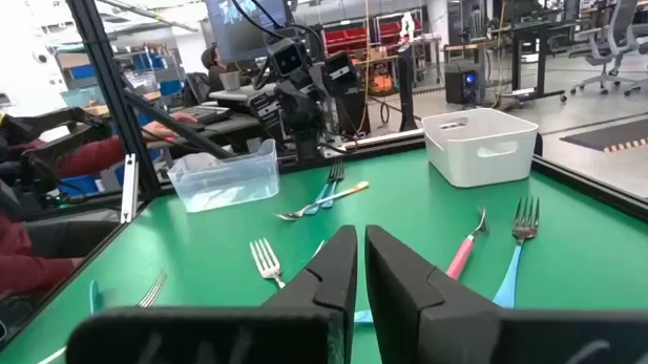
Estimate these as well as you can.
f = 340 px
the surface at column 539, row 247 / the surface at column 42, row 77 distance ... 14.8 ft
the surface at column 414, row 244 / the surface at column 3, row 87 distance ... 14.4 ft
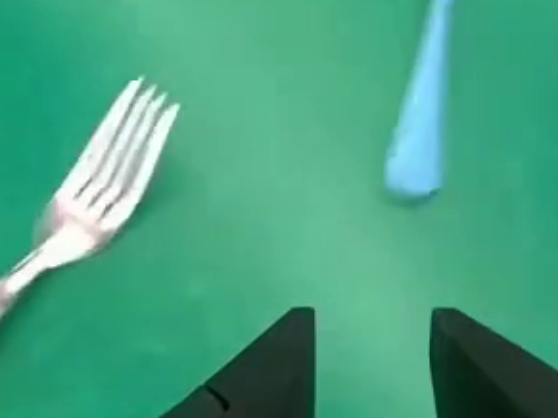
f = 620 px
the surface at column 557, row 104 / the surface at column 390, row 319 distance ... 0.4 ft
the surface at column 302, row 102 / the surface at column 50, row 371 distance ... 0.4 ft
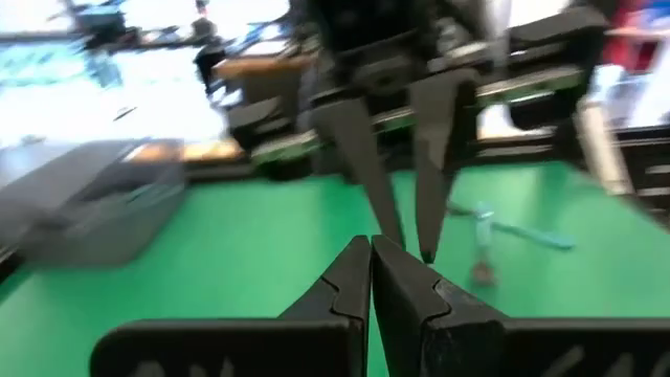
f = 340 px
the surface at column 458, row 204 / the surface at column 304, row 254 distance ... 0.7 ft
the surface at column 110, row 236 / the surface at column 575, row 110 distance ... 1.3 ft
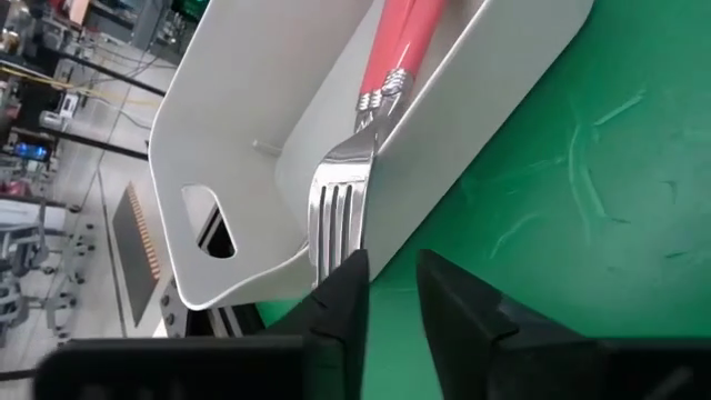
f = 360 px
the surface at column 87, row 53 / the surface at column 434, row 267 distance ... 10.8 ft
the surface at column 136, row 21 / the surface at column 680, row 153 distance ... 9.3 ft
